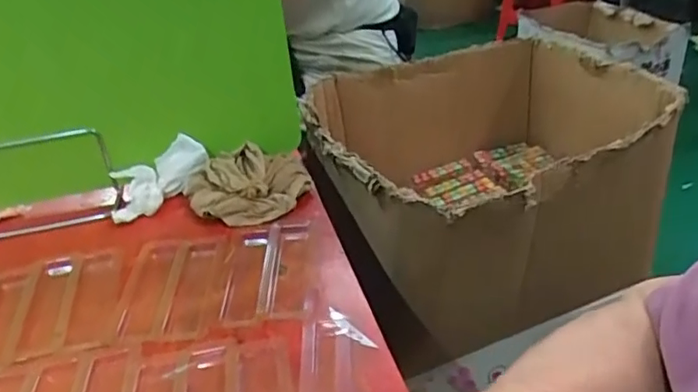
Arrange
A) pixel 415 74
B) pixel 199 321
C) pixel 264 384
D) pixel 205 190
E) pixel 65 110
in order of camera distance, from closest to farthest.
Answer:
pixel 264 384, pixel 199 321, pixel 205 190, pixel 65 110, pixel 415 74

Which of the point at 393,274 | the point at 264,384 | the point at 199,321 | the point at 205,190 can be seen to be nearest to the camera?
the point at 264,384

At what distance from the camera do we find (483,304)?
0.848 meters

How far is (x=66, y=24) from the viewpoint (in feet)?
2.601

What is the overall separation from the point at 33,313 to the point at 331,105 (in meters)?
0.673

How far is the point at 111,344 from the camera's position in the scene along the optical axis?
0.468m

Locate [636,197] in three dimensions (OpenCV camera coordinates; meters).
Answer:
(0.430, 0.003, 0.882)

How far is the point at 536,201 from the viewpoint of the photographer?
2.371ft

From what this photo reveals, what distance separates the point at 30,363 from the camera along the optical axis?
0.465 m

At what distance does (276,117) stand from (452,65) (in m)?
0.359

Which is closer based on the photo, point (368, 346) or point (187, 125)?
point (368, 346)

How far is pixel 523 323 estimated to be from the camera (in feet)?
3.013

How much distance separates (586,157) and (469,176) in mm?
400

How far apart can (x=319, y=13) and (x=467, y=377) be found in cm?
69.9

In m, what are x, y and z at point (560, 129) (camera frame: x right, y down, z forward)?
(0.444, -0.140, 1.238)

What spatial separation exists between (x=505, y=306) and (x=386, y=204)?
0.905ft

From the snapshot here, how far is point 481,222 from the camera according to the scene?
28.24 inches

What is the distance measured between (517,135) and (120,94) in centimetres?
80.2

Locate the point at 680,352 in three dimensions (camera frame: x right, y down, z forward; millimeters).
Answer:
(175, 83, 311)

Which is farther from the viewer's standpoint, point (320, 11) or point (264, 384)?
point (320, 11)

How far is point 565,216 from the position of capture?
0.789 meters

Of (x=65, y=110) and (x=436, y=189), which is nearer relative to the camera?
(x=65, y=110)

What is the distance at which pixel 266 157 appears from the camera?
0.653 m
